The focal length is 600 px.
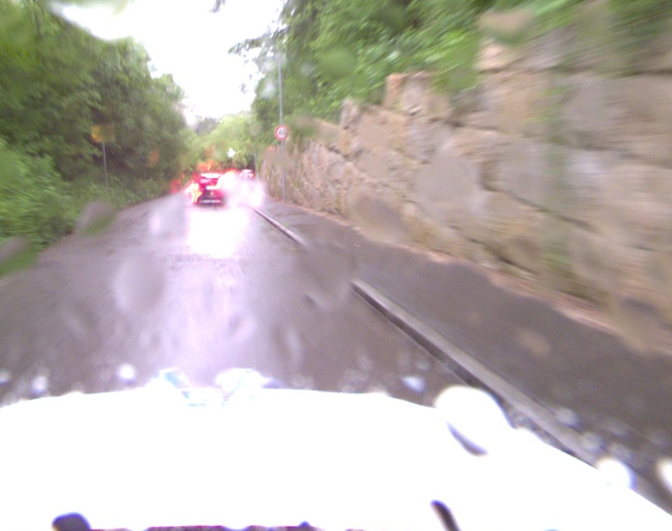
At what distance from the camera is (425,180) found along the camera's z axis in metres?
9.93

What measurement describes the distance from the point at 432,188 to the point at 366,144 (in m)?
3.76

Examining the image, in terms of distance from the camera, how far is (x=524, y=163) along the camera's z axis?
7.30m

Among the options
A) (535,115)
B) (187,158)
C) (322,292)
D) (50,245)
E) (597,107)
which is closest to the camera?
(597,107)

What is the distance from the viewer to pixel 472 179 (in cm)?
849

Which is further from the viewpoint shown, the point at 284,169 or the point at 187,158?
the point at 187,158

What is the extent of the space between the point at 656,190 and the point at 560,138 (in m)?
1.30

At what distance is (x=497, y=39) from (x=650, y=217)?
3330 mm

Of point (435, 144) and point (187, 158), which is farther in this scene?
point (187, 158)

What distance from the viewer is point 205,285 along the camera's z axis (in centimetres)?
768

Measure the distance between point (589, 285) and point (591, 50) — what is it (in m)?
2.10

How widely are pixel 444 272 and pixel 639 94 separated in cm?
298

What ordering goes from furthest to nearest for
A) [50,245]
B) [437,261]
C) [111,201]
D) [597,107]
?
[111,201] > [50,245] > [437,261] > [597,107]

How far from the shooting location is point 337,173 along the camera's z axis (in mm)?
16301

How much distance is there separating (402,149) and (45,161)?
8234 mm

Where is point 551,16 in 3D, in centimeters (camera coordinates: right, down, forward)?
(213, -253, 642)

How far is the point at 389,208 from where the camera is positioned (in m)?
11.6

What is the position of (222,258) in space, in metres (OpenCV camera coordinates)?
(-1.96, -0.10, 9.92)

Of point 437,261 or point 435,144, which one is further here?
point 435,144

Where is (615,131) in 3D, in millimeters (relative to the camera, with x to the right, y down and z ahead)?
(2311, -1184, 5696)

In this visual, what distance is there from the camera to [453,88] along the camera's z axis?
9017 millimetres

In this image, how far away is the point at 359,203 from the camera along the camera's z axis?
1380 cm

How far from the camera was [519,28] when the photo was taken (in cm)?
682
